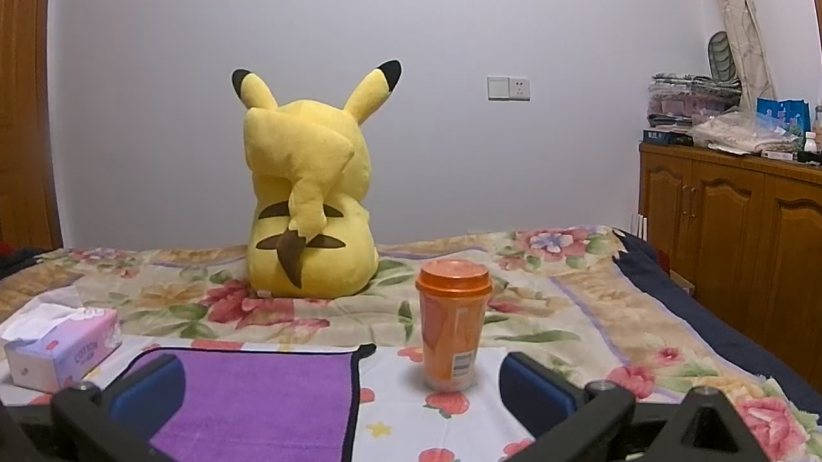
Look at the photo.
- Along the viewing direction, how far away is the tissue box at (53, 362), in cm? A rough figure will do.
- Its depth is about 47 centimetres.
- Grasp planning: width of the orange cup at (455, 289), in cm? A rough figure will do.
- Roughly 7 centimetres.
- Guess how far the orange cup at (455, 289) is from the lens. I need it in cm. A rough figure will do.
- 47 centimetres, roughly.
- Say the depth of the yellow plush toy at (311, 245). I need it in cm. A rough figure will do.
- The yellow plush toy at (311, 245) sits about 83 centimetres away.
